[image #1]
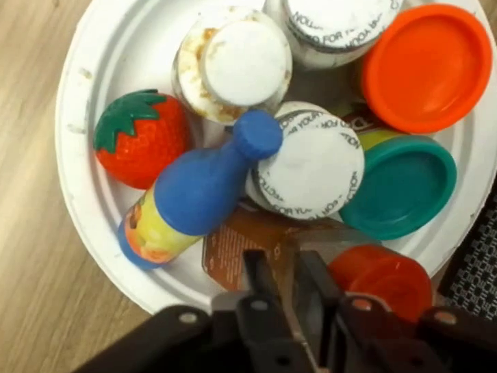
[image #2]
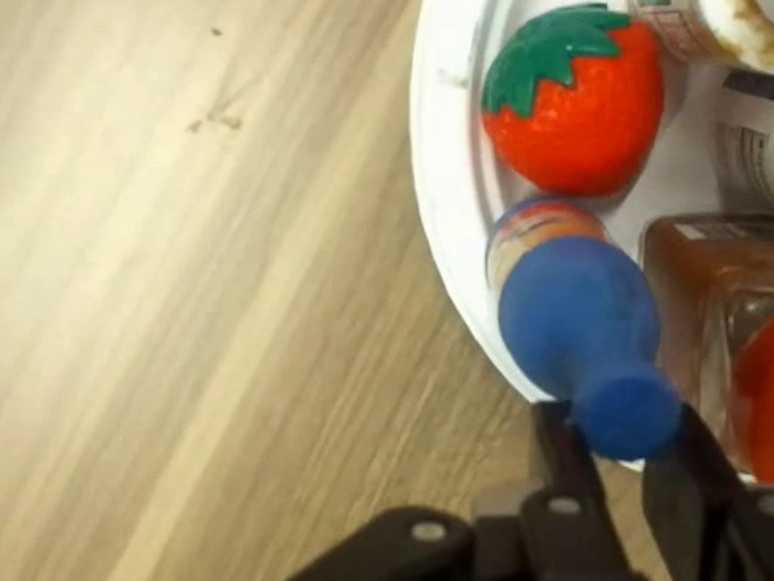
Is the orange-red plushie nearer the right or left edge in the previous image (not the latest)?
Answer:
Left.
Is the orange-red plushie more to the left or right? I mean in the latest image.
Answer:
Right.
